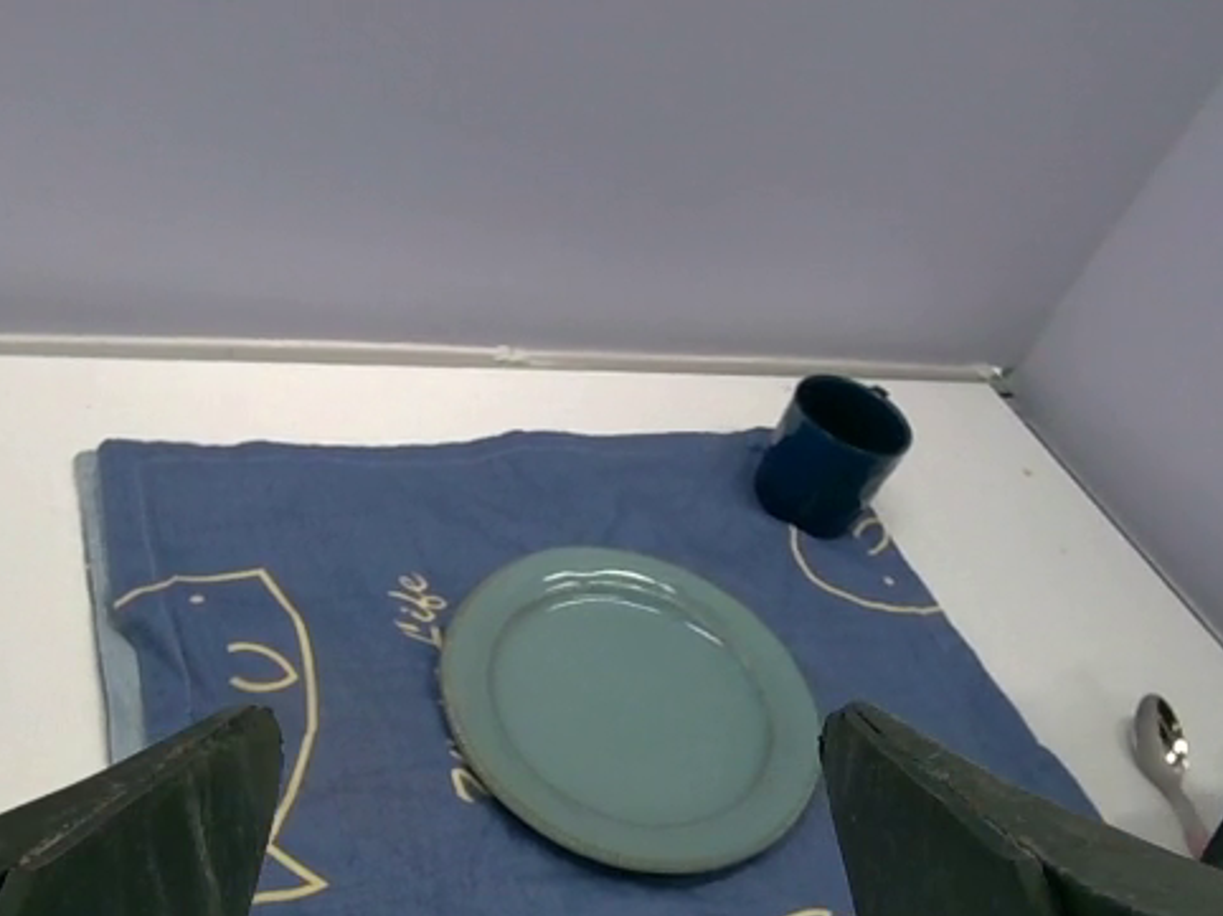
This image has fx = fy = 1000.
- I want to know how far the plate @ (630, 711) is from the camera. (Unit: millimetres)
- approximately 553 millimetres
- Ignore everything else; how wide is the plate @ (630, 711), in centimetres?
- approximately 21.7 centimetres
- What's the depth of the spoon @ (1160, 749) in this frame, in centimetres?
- approximately 65.0 centimetres
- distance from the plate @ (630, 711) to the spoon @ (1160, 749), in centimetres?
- approximately 36.9 centimetres
